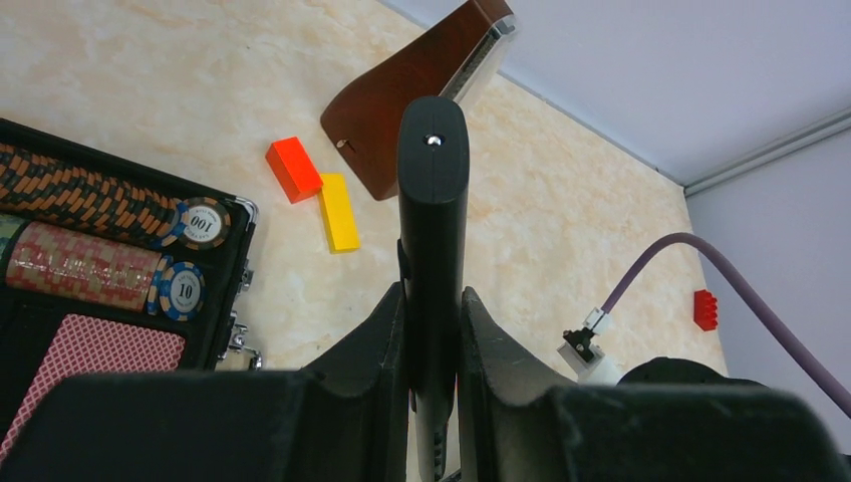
What depth would a depth sensor at the camera report for the red block at <288, 160>?
A: 56.3 cm B: 37.4 cm
B
Jaw opening for the red block at <288, 160>?
A: 2.0 cm B: 5.4 cm C: 3.2 cm D: 1.2 cm
C
longest dimension the red block at <288, 160>
A: 8.5 cm B: 5.5 cm C: 20.3 cm D: 13.1 cm
B
Is it the brown metronome or the yellow block at <338, 215> that's closer to the camera?
A: the yellow block B: the brown metronome
B
